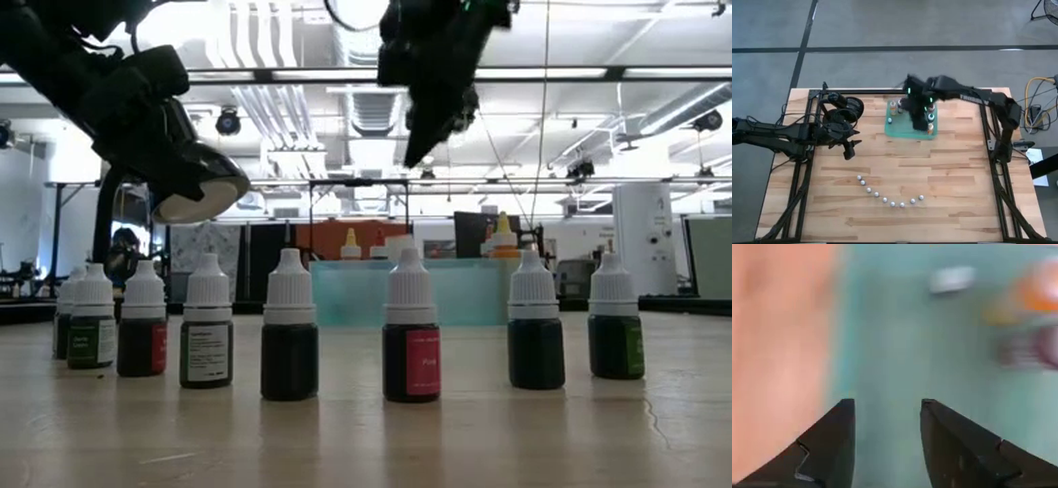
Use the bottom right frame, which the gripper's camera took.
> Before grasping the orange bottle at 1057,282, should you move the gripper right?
Yes.
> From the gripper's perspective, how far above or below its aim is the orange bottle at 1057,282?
A correction of 3.2 centimetres up.
